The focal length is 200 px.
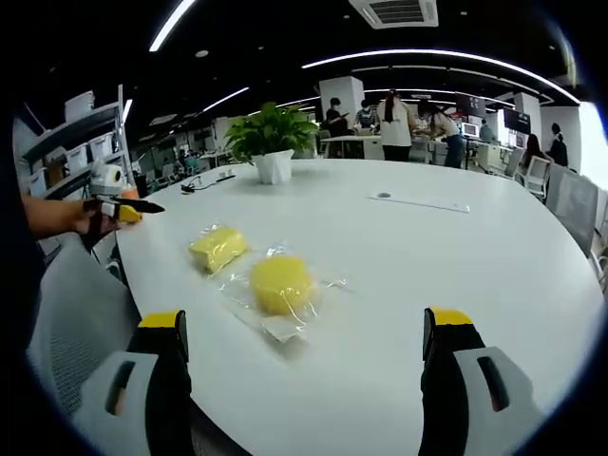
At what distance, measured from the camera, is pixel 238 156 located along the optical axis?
767 mm

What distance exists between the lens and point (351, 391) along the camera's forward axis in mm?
130

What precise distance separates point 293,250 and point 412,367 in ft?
0.89

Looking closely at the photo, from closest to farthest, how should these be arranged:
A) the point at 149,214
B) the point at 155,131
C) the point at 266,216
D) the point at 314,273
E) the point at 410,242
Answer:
the point at 314,273
the point at 410,242
the point at 266,216
the point at 149,214
the point at 155,131

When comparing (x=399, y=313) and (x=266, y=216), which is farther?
(x=266, y=216)

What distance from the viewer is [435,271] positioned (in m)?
0.25

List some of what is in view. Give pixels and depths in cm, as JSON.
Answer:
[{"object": "white table", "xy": [456, 275], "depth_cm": 22.8}]

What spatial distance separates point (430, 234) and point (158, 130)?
7312 mm

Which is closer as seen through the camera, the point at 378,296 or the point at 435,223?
the point at 378,296

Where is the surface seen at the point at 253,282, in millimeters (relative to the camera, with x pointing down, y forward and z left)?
(73, 238, 66)

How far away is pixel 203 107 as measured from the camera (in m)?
4.84

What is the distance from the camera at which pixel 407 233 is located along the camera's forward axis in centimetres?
35.3

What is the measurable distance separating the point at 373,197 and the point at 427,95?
688.6 centimetres

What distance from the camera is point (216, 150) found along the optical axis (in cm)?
534.8

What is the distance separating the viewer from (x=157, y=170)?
4.97 meters

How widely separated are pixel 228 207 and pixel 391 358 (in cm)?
60.2

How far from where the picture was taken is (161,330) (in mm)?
68

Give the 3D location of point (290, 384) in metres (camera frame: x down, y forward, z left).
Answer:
(0.152, 0.145, 0.015)
